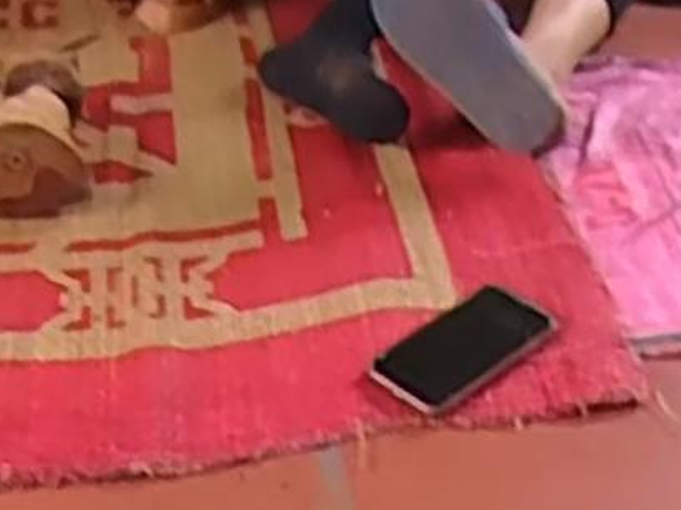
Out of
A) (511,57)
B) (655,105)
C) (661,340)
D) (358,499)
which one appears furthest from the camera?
(655,105)

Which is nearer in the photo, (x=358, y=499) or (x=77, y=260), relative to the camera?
(x=358, y=499)

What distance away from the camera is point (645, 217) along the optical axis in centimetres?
115.0

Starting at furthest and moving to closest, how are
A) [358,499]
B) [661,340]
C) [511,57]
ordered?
[511,57] > [661,340] > [358,499]

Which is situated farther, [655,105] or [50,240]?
[655,105]

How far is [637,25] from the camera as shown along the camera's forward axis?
142.0 centimetres

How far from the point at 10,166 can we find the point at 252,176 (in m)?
0.222

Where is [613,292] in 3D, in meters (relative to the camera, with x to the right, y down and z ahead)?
(0.227, 0.031, 1.072)

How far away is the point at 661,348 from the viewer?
101.5 cm

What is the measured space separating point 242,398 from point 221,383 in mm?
21

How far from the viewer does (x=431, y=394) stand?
0.988 m

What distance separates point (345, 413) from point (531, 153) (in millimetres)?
378

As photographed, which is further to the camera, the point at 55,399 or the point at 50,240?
the point at 50,240

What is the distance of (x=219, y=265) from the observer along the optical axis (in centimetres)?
108.8

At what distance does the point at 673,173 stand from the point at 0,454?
651 mm

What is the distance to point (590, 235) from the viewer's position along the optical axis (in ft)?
3.713

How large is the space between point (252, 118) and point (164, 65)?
0.364ft

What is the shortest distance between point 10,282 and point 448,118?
0.420 metres

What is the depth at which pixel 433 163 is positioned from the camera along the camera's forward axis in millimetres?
1217

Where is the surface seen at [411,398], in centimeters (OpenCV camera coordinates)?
(5.2, 10.6, 94.8)

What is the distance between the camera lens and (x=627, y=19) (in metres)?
1.416

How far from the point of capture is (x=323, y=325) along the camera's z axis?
103.5cm

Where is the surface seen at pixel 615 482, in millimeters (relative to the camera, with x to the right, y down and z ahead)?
(194, 161, 911)
